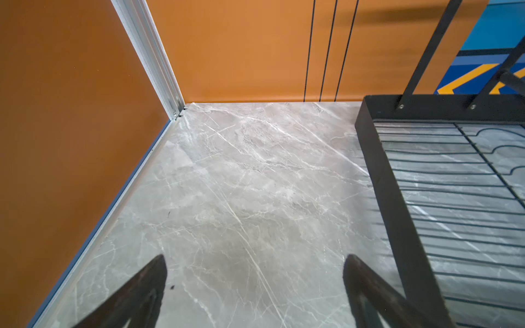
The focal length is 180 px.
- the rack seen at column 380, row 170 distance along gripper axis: 13.0 cm
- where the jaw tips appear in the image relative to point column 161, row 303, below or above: above
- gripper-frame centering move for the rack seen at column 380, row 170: 14.9 cm right, 2.1 cm down
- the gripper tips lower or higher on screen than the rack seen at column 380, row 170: lower
